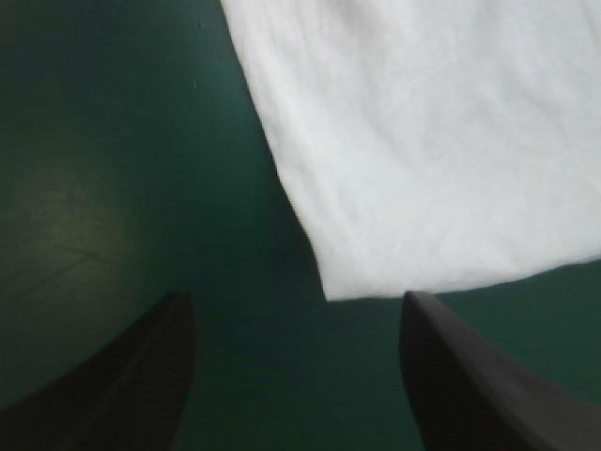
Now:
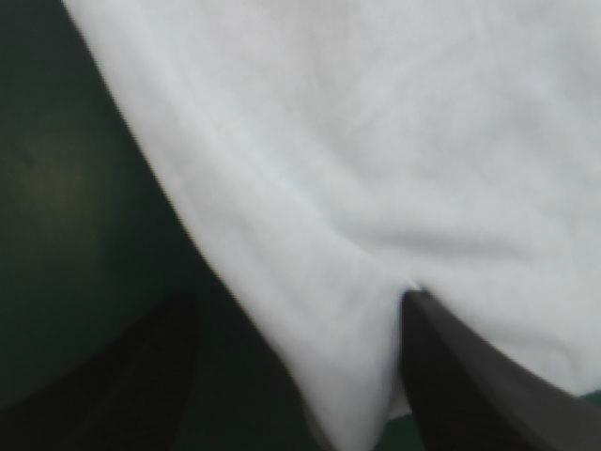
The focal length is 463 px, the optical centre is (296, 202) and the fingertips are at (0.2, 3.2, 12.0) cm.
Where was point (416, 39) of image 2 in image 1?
[420, 67]
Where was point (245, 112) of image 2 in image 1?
[326, 106]
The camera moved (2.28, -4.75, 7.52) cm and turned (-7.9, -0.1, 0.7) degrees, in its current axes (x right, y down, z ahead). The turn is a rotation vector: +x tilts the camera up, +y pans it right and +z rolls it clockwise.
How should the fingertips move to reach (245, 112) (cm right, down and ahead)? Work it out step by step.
Same point in image 1: (326, 106)
Lens distortion: small
Without the rotation = (326, 106) rotated by (7.9, 0.1, -0.7) degrees = (326, 37)
Shift in x = 326 - 245 = 81 px
Pixels from centre = 326 - 296 = 30 px
Depth = (focal length · move right - pixels from centre · move ahead) / shift = (463 · 2.28 - 30 · 7.52) / 81 = (1055.64 - 225.6) / 81 = 830.04 / 81 = 10.2 cm
Right of the camera = (x - centre x) · depth / focal length = (245 - 296) · 10.2 / 463 = -1.1 cm
Down from the camera = (y - centre y) · depth / focal length = (112 - 202) · 10.2 / 463 = -2.0 cm
From the fingertips = (right, down, depth) - fingertips = (-1.1, -2.0, 10.2) - (0.2, 3.2, 12.0) = (-1.3, -5.2, -1.8) cm
Between the fingers? no
